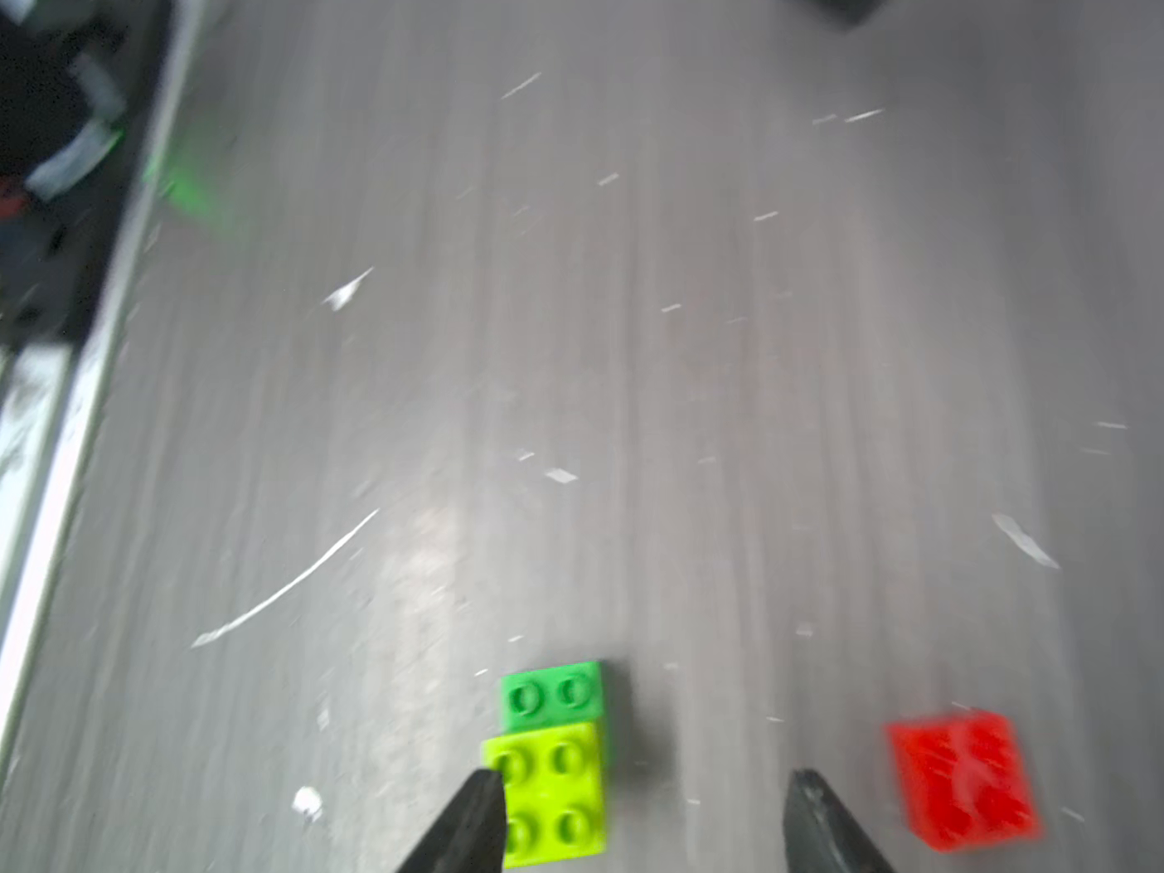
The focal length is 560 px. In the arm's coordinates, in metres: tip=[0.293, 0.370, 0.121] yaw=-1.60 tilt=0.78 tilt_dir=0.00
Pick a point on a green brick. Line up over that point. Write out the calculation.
Green brick: pixel (550, 766)
Spot straight below the gripper: (672, 733)
Offset right in the picture ≈ -0.034 m
Offset up in the picture ≈ -0.005 m
Picture right, in the arm's axes = (cos(yaw), sin(yaw)) = (cos(-1.60), sin(-1.60)) = (-0.029, -1.000)
Picture up, in the arm's axes = (-sin(yaw), cos(yaw)) = (1.000, -0.029)
Move = offset right × picture right + offset up × picture up = -0.034 × (-0.029, -1.000) + (-0.005) × (1.000, -0.029) = (-0.004, 0.034) m
Goal = tip + move = (0.293, 0.370) + (-0.004, 0.034) = (0.289, 0.404) m
Distance to move = √((-0.004)² + 0.034²) = 0.034 m
Lined up to begin with (within 0.02 m)? 0.034 ≥ 0.02, so no
